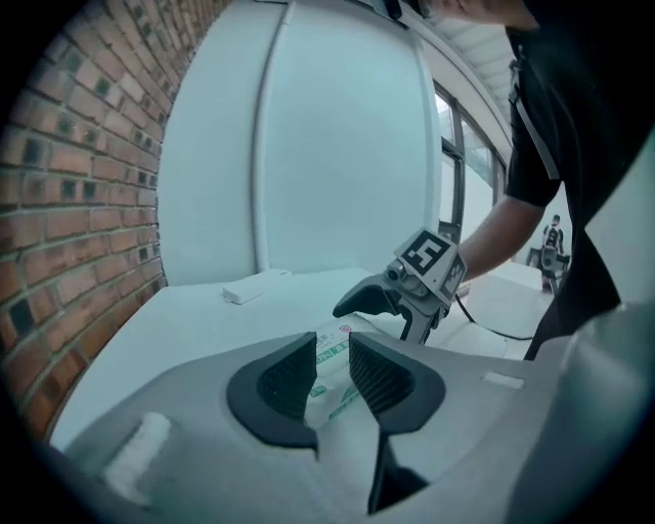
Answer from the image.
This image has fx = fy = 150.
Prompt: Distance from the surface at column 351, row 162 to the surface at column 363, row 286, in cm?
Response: About 56.7 cm, straight-line.

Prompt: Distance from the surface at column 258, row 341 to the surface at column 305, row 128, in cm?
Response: About 70.0 cm, straight-line.

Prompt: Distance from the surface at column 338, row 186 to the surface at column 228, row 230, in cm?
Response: About 45.5 cm, straight-line.

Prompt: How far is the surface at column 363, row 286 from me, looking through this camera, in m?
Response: Its depth is about 0.256 m.

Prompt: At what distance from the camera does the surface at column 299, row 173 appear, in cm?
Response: The surface at column 299, row 173 sits about 53.4 cm away.

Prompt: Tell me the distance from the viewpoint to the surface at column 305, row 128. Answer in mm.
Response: 494 mm.

